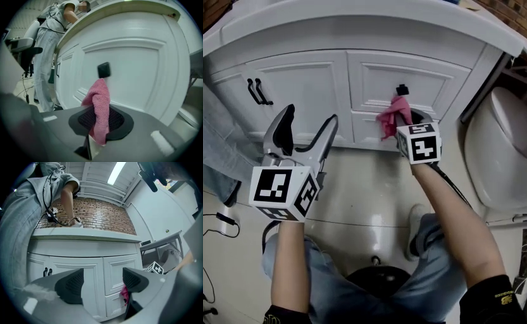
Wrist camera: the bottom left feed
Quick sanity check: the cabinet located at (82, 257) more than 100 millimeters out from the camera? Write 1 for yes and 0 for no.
1
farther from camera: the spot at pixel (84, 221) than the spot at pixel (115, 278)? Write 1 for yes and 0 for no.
1
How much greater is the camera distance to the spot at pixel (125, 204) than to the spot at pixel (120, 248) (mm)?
1181
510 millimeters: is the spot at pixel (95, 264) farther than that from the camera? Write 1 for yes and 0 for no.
0
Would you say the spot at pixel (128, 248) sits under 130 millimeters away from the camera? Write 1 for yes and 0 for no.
0
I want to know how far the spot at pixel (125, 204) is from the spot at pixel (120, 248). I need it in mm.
2146
